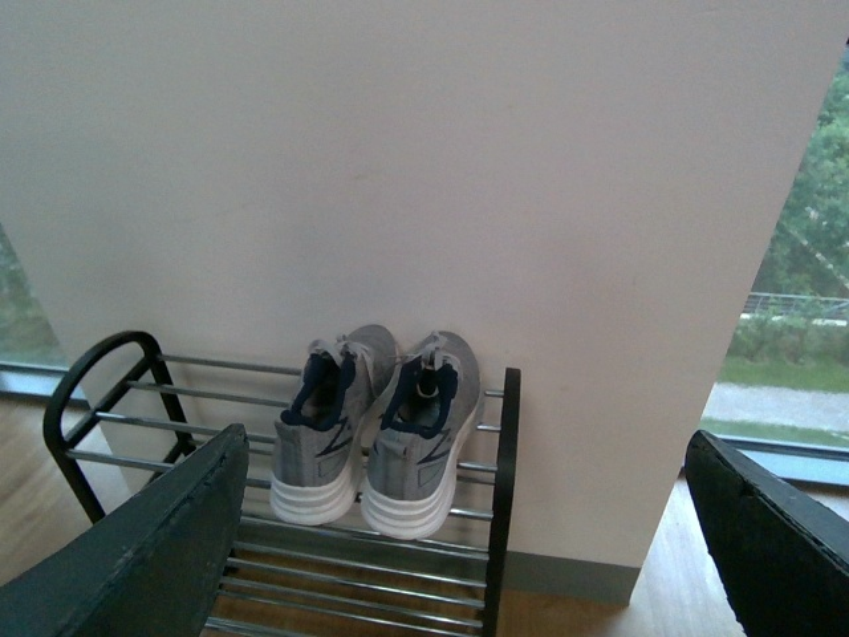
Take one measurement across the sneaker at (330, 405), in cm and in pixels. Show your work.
True size ≈ 20.5 cm
Edge pixels: (296, 522), (353, 332)
Size in the image = sqrt((353 - 296)^2 + (522 - 332)^2) = 198 px
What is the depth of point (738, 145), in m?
0.47
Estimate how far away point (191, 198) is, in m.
0.59
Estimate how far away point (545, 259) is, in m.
0.56
